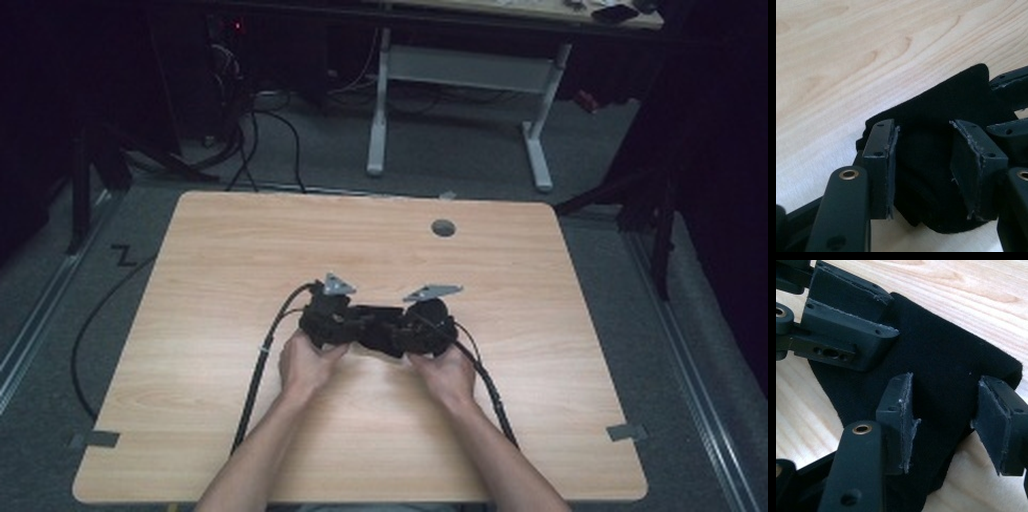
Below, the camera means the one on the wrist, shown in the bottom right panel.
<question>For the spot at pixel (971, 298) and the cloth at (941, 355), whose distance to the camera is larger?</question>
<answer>The farther one is the spot at pixel (971, 298).</answer>
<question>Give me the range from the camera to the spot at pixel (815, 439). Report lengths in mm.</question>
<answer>That's 134 mm.</answer>
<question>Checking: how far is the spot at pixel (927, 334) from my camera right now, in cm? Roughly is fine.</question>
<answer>11 cm from the camera.</answer>
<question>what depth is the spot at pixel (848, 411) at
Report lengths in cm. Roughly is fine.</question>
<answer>Roughly 12 cm from the viewpoint.</answer>
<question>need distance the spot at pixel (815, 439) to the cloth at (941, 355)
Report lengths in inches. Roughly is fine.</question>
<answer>roughly 3 in</answer>
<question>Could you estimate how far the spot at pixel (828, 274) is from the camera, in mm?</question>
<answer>I'd estimate 113 mm.</answer>
